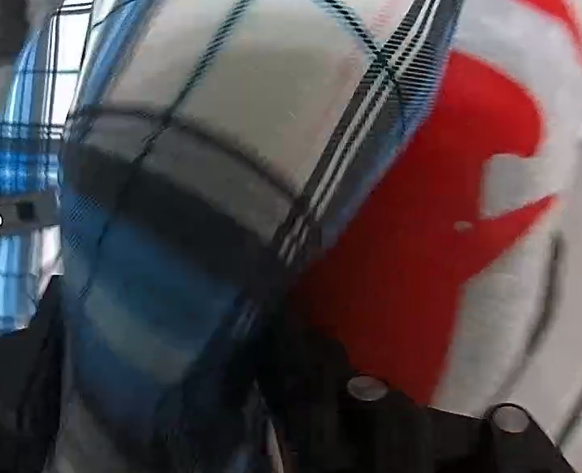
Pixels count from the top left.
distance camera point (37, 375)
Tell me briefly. Around 8.2 cm.
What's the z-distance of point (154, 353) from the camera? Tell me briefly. 9.7 cm from the camera.
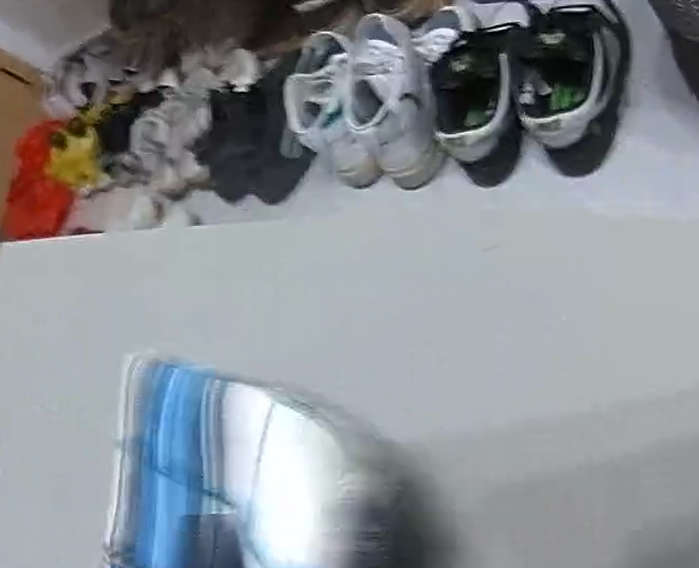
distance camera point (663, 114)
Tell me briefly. Around 61.5 cm.
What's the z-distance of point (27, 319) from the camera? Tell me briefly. 28.8 cm from the camera.
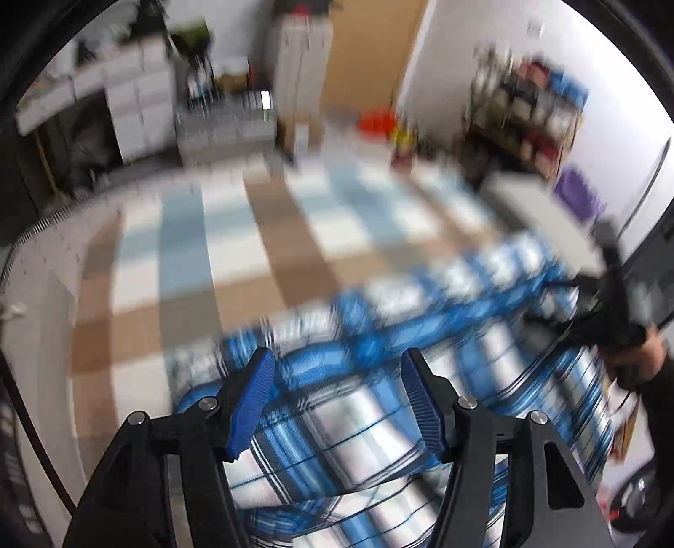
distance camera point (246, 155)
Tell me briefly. Around 110.5 cm.
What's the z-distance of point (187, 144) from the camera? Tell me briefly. 89.8 cm from the camera.
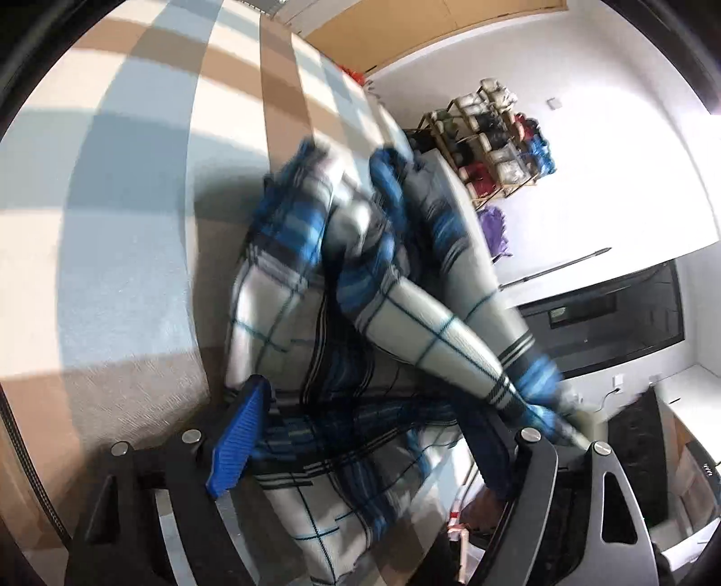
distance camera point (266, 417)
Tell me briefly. Around 10.1 cm.
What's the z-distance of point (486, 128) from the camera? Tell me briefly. 118.8 cm from the camera.
